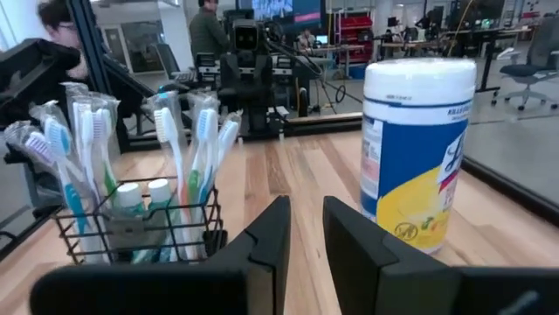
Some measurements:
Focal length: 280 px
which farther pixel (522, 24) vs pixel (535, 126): pixel (522, 24)
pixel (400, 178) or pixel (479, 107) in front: pixel (400, 178)
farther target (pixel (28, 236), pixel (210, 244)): pixel (28, 236)
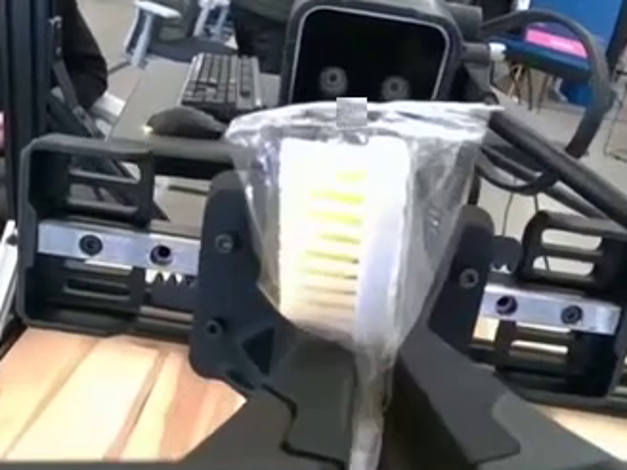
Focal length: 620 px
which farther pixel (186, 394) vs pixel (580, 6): pixel (580, 6)
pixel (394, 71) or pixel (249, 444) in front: pixel (249, 444)
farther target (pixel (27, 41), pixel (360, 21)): pixel (27, 41)
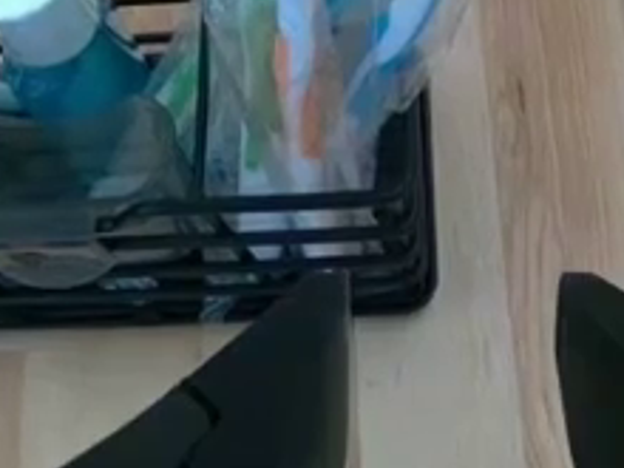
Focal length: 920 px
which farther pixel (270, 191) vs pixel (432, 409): pixel (432, 409)
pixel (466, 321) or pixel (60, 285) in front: pixel (60, 285)
